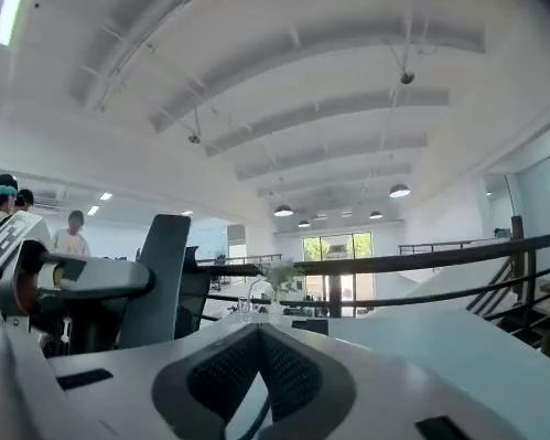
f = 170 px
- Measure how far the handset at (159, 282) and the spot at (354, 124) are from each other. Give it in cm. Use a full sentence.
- distance from the handset at (159, 282) to the spot at (354, 124) is roughly 414.1 centimetres
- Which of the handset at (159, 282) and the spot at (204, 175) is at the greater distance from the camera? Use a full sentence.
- Comparing how far the handset at (159, 282) and the spot at (204, 175) are from the camera, the farther is the spot at (204, 175).
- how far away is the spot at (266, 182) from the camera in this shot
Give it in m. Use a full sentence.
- The spot at (266, 182) sits 5.502 metres from the camera.
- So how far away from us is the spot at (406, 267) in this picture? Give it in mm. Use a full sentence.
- The spot at (406, 267) sits 680 millimetres from the camera.
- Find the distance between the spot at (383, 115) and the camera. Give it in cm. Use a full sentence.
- From the viewpoint of this photo, the spot at (383, 115) is 283.1 centimetres away.
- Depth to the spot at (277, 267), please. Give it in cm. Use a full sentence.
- The z-distance from the camera to the spot at (277, 267) is 67.6 centimetres.
